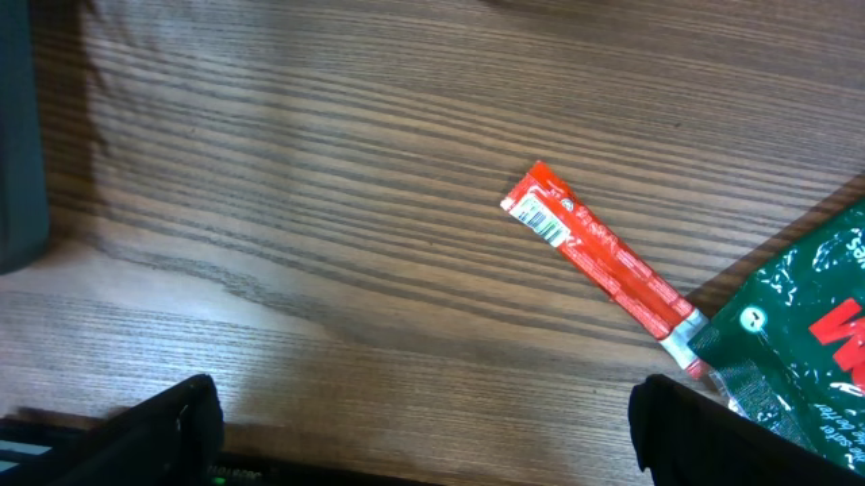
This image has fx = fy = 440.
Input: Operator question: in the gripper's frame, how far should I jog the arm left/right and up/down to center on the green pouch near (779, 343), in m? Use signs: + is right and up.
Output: [0.197, -0.087]
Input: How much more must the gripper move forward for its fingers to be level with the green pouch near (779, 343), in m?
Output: 0.126
